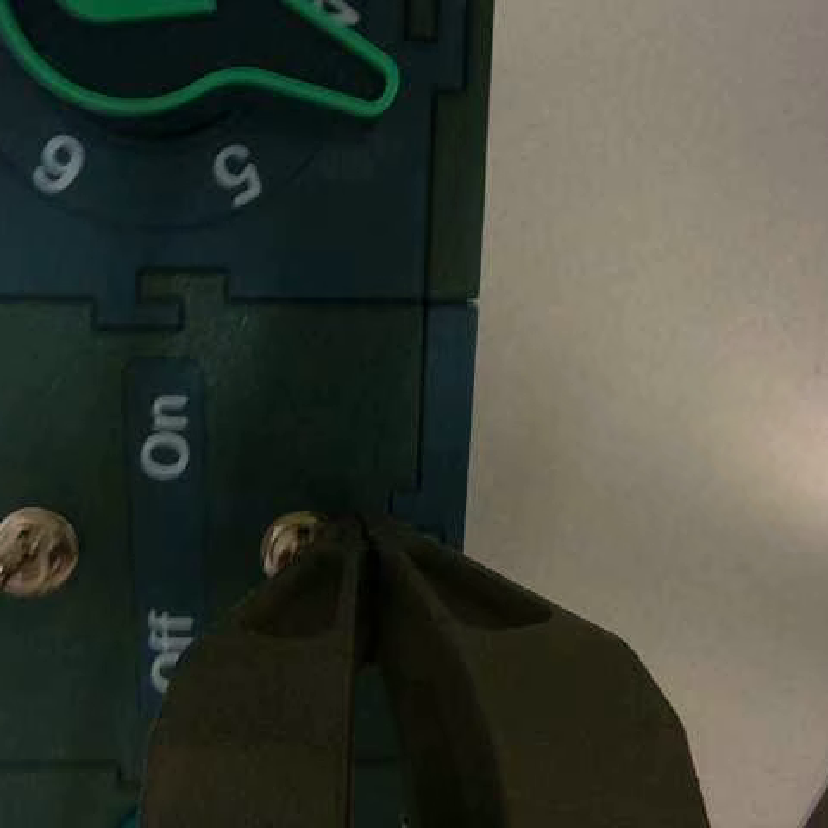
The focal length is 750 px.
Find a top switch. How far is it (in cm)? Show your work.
Location: (26, 554)
Edges: (12, 596), (53, 511)
Size in pixels = sqrt((53 - 12)**2 + (596 - 511)**2) = 94 px
Actual size ~ 1.9 cm
Distance = focal length * actual size / size in pixels = 750 * 1.9 / 94 = 15.2 cm
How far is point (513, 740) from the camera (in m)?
0.070
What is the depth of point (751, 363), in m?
0.238
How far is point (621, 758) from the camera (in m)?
0.069
